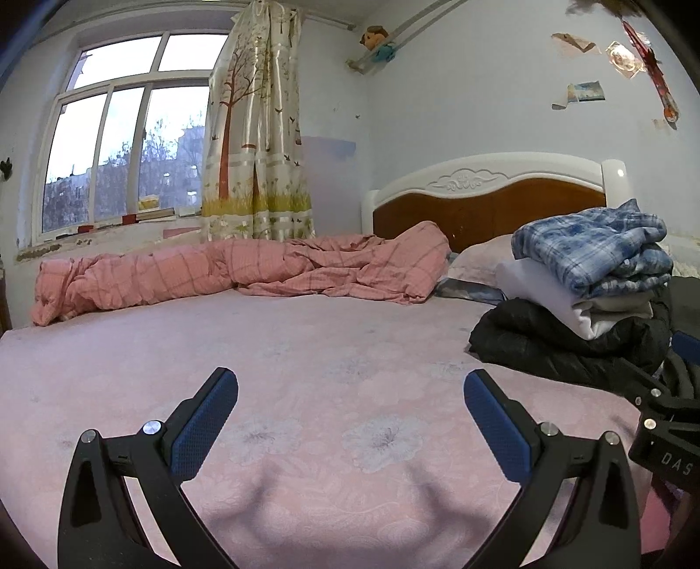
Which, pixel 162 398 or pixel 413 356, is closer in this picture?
pixel 162 398

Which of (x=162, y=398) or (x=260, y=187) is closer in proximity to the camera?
(x=162, y=398)

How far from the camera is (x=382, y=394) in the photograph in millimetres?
287

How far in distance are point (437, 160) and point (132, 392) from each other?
4.740 ft

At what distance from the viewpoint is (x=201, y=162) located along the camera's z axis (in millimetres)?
1209

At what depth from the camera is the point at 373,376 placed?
0.33 m

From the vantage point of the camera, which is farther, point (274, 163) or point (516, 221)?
point (274, 163)

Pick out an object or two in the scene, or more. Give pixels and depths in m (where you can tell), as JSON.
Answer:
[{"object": "black jacket", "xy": [547, 346], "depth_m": 0.267}, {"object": "folded blue plaid shirt", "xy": [595, 250]}, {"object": "rumpled pink checked quilt", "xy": [245, 276], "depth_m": 0.925}, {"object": "pink bed sheet", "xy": [328, 350], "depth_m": 0.424}, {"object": "folded white garment", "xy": [565, 307], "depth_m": 0.234}, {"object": "wooden headboard", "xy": [490, 206], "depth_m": 0.964}]

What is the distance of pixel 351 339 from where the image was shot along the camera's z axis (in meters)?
0.47

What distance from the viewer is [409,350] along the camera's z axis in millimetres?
409

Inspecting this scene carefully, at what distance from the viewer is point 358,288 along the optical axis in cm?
80.0

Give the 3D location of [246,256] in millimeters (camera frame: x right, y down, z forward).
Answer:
(-382, -131, 946)

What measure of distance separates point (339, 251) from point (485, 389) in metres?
0.87

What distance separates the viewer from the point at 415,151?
130.9 cm

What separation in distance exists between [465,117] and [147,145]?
1.71 m

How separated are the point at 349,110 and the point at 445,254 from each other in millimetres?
1341

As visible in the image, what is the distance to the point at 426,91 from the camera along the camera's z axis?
45.30 inches

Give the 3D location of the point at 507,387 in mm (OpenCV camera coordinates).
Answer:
(184, 110, 258)
